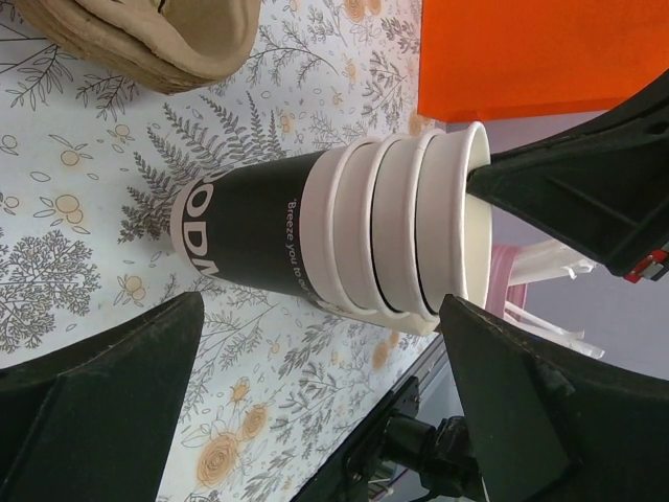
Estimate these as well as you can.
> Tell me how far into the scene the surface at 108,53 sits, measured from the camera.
6.6 inches
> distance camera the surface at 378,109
18.1 inches
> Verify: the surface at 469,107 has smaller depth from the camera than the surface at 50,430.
No
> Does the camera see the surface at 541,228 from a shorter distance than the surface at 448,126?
Yes
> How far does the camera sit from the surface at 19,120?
7.6 inches
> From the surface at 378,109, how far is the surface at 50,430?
17.6 inches
